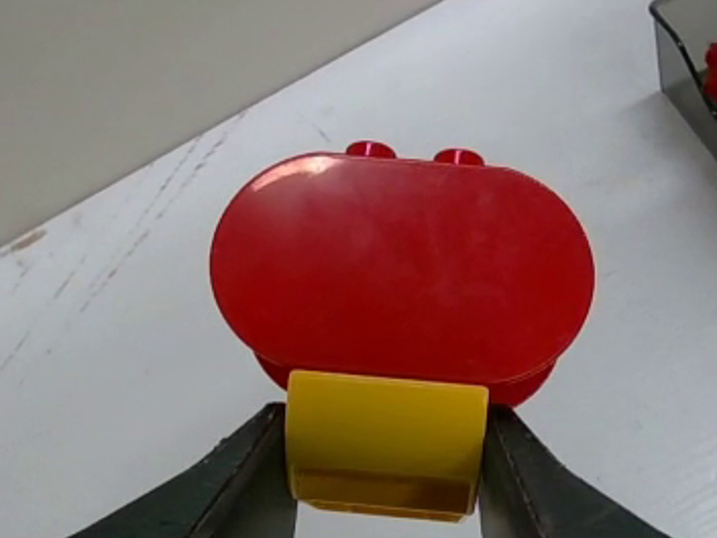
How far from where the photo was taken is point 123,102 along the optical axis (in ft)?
1.91

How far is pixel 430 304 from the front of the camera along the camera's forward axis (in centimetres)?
12.7

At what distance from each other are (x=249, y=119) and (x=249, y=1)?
86 millimetres

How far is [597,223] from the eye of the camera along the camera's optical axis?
17.72 inches

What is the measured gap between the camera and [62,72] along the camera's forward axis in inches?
21.70

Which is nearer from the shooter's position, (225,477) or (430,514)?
(225,477)

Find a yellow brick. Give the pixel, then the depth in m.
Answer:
(385, 467), 0.126 m

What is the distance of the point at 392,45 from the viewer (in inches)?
23.37

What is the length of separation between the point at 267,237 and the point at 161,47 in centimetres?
46.8

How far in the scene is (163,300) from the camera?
0.54 metres

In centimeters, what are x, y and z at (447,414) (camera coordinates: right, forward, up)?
(1.4, 12.4, -2.3)

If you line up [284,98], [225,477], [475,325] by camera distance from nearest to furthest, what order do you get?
[225,477]
[475,325]
[284,98]

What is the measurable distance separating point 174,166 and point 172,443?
224 mm

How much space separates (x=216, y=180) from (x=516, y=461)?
19.64 inches

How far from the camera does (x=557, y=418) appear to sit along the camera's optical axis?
0.40m

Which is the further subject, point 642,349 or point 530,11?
point 530,11

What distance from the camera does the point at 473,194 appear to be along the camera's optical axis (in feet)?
0.43

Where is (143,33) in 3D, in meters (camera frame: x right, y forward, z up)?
(-0.141, 0.549, 0.154)
